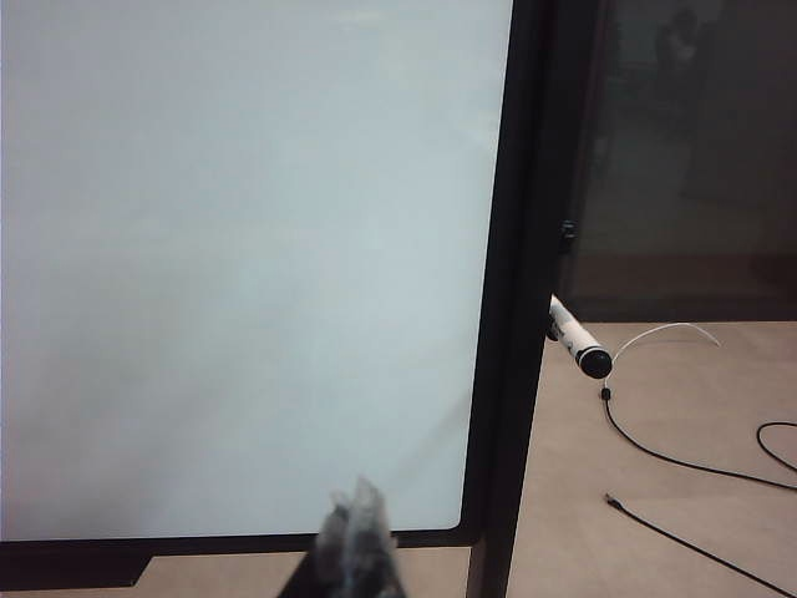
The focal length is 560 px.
How much does the wrist need to advance for the fingertips to be even with the whiteboard at (238, 248) (cm)?
Roughly 20.9 cm.
How much does the wrist need to advance for the fingertips to be even with the pen at (577, 338) (cm)?
Roughly 17.7 cm.
How much does the wrist need to advance for the fingertips to be even with the frame post at (524, 312) (cm)?
Roughly 20.4 cm.
Identify whether the whiteboard at (238, 248) is left or right of the gripper in the image.
Left.
The frame post at (524, 312): left or right of the hand?
Right.
Do we move right or left to line up with the pen at (577, 338)?
Right.
